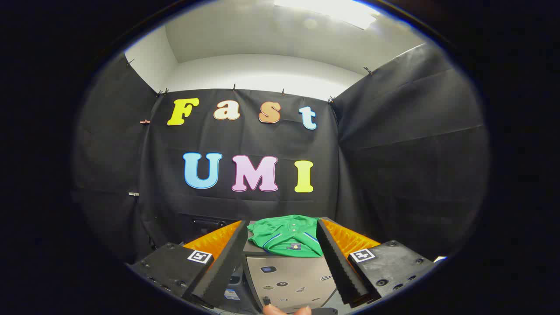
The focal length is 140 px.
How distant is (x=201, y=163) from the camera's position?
98.6 cm

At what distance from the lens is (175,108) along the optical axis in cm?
101.7

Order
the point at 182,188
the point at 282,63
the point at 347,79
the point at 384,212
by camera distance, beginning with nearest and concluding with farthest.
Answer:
the point at 384,212 → the point at 182,188 → the point at 282,63 → the point at 347,79

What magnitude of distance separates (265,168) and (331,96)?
1266 mm

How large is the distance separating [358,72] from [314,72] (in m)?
0.890

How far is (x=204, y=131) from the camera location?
1.051 metres

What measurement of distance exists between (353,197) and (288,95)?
1.278m

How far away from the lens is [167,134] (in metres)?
0.954

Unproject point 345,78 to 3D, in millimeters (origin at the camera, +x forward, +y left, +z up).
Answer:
(1708, -983, 1541)

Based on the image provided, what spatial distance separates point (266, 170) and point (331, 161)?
571mm

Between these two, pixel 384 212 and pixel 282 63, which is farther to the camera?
pixel 282 63

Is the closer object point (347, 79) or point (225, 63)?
point (225, 63)

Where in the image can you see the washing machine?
[293,280]

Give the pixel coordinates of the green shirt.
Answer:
(286, 236)

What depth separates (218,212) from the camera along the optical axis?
3.067 ft

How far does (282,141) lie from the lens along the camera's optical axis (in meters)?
1.194

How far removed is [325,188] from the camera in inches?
45.64

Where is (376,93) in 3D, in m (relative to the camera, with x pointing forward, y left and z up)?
(0.724, -0.654, 0.562)

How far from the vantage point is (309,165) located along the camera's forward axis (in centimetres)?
118.8
